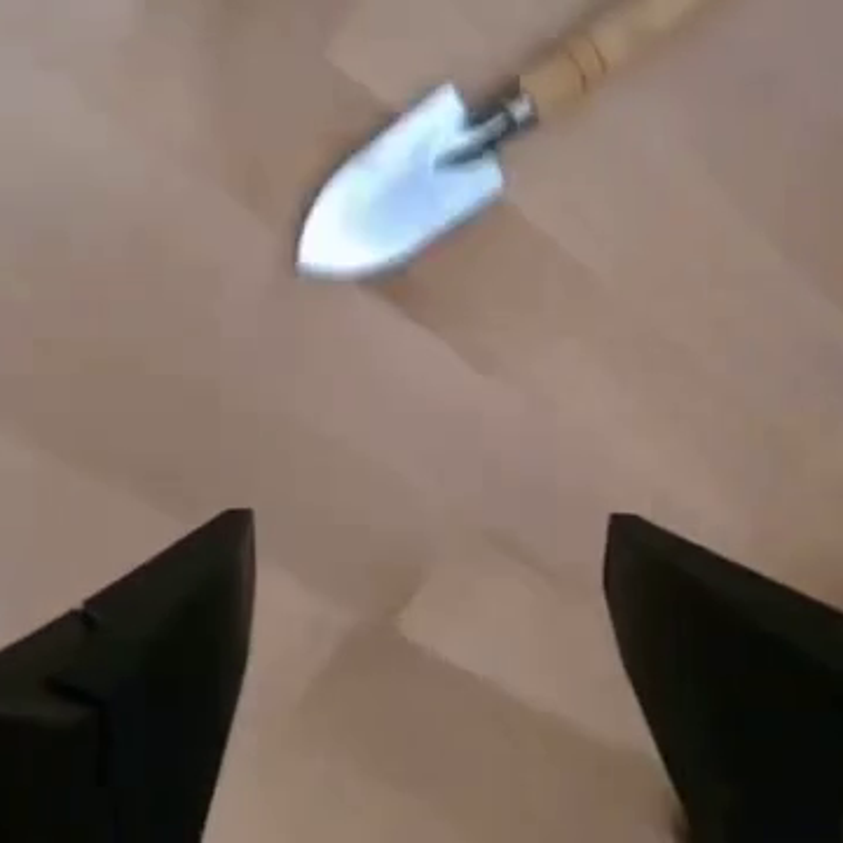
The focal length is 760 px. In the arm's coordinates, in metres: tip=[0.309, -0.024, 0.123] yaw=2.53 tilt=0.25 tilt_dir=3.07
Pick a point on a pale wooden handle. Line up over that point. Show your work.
Pale wooden handle: at (612, 48)
Spot straight below the gripper: (307, 378)
Offset right in the picture ≈ 0.098 m
Offset up in the picture ≈ 0.102 m
Picture right, in the arm's axes = (cos(yaw), sin(yaw)) = (cos(2.53), sin(2.53)) = (-0.819, 0.574)
Picture up, in the arm's axes = (-sin(yaw), cos(yaw)) = (-0.574, -0.819)
Move = offset right × picture right + offset up × picture up = 0.098 × (-0.819, 0.574) + 0.102 × (-0.574, -0.819) = (-0.139, -0.027) m
New position = tip + move = (0.309, -0.024) + (-0.139, -0.027) = (0.170, -0.051) m
Length of the move = √((-0.139)² + (-0.027)²) = 0.142 m
Already lined up (within 0.02 m)? 0.142 ≥ 0.02, so no
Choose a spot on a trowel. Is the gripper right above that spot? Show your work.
Trowel: at (413, 186)
Spot straight below the gripper: (307, 378)
Offset right in the picture ≈ 0.032 m
Offset up in the picture ≈ 0.058 m
Picture right, in the arm's axes = (cos(yaw), sin(yaw)) = (cos(2.53), sin(2.53)) = (-0.819, 0.574)
Picture up, in the arm's axes = (-sin(yaw), cos(yaw)) = (-0.574, -0.819)
Move = offset right × picture right + offset up × picture up = 0.032 × (-0.819, 0.574) + 0.058 × (-0.574, -0.819) = (-0.059, -0.029) m
New position = tip + move = (0.309, -0.024) + (-0.059, -0.029) = (0.250, -0.053) m
Length of the move = √((-0.059)² + (-0.029)²) = 0.066 m
Lined up (within 0.02 m)? 0.066 ≥ 0.02, so no
